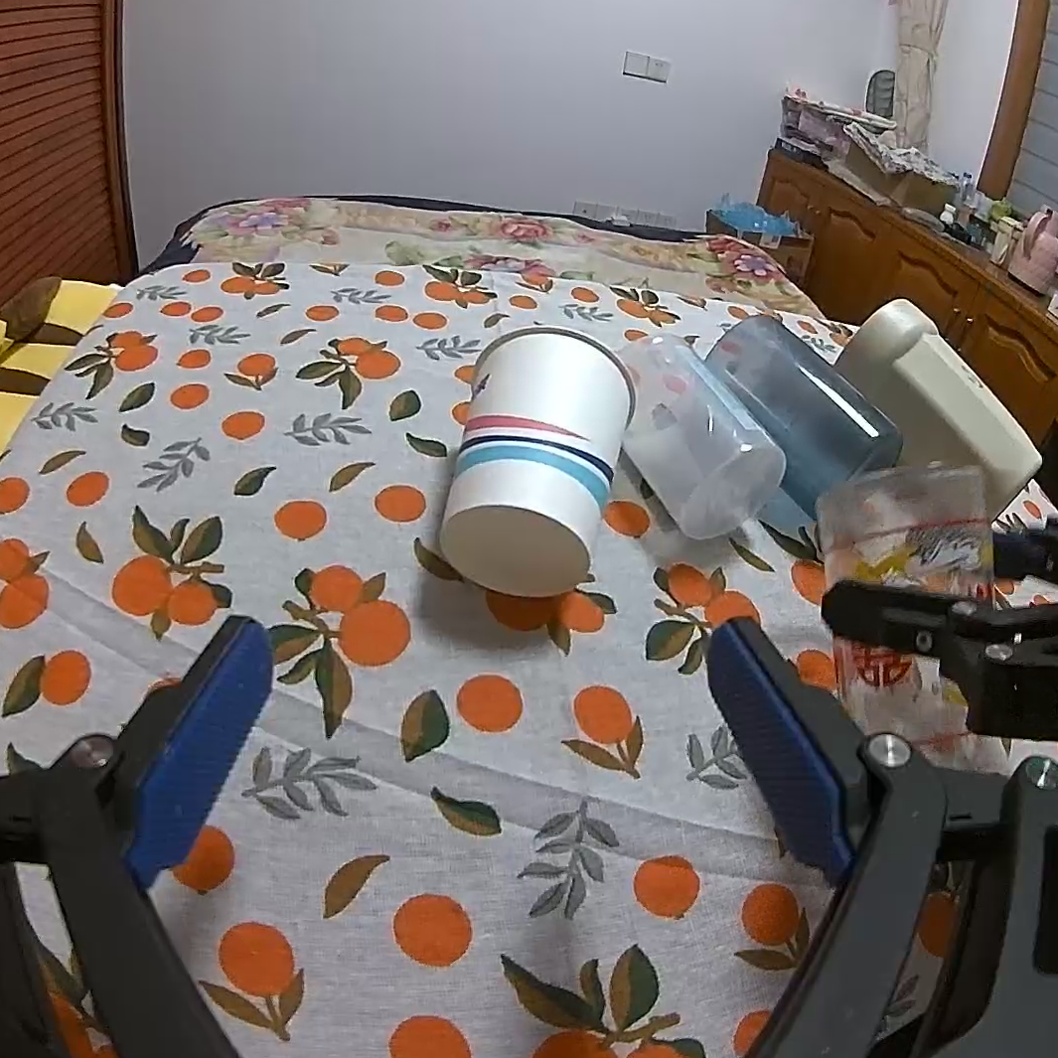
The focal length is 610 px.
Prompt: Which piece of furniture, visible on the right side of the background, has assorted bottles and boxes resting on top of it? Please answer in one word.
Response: Cabinet

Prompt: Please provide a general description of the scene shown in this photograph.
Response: The photograph shows a room in which several cups and a cream-coloured container rest on a white cloth printed with oranges and leaves. Gripper jaws with blue pads extend into the foreground, and a second dark mechanical gripper is at the right beside a clear patterned cup. A pale wall, a floral fabric and a wooden cabinet with assorted items on top are visible in the background.

Prompt: How broad is the striped paper cup at (533, 463), in cm? No need to be exact.
Response: 6 cm

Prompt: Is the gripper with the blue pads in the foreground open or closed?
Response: It is open.

Prompt: Length of the straight line joining the orange-print tablecloth at (321, 751) and the blue tumbler at (808, 433), in cm? No need to be exact.
Response: 24 cm

Prompt: How long is the striped paper cup at (533, 463) from one end to the other, in cm? No need to be exact.
Response: 10 cm

